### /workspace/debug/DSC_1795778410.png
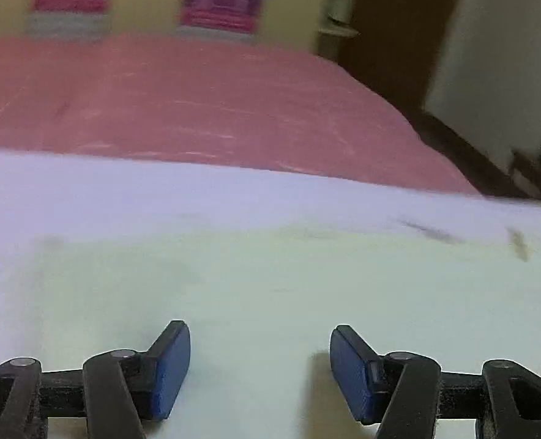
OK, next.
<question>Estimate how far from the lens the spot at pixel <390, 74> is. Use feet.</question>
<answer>roughly 9.9 ft</answer>
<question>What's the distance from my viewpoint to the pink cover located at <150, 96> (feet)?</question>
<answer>roughly 3.5 ft</answer>
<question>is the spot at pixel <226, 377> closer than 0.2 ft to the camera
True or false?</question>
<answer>false</answer>
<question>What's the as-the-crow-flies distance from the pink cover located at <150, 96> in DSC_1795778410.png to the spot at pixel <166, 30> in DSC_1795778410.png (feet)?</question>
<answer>roughly 4.0 ft</answer>
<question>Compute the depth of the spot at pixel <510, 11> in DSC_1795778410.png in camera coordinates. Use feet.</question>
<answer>roughly 8.2 ft</answer>
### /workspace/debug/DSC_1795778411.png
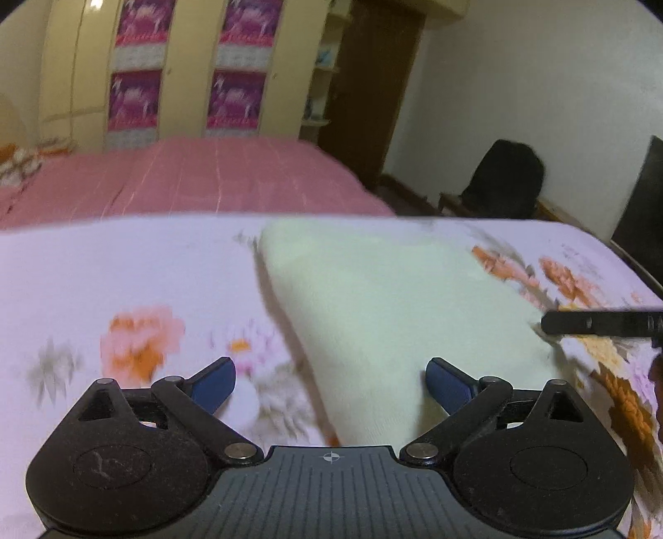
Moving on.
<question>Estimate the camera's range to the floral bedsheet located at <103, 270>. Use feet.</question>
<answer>roughly 0.7 ft</answer>
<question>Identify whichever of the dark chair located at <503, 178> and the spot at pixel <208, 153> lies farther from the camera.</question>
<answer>the dark chair located at <503, 178></answer>
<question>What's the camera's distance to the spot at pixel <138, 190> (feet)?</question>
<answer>roughly 3.1 ft</answer>
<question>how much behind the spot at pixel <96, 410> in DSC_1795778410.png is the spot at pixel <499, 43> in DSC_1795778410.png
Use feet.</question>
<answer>roughly 8.4 ft</answer>
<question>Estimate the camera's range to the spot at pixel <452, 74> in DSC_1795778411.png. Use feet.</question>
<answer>roughly 7.3 ft</answer>
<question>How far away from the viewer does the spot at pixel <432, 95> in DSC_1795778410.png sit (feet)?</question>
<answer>roughly 10.6 ft</answer>
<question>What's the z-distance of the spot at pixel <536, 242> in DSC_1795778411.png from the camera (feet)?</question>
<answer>roughly 1.7 ft</answer>
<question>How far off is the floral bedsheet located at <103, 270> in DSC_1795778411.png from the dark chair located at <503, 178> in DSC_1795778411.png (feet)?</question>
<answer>roughly 7.9 ft</answer>
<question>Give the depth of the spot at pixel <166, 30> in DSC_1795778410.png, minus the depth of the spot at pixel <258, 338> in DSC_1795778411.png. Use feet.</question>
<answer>6.1 ft</answer>
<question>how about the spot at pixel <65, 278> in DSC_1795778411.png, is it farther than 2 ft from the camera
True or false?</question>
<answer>false</answer>
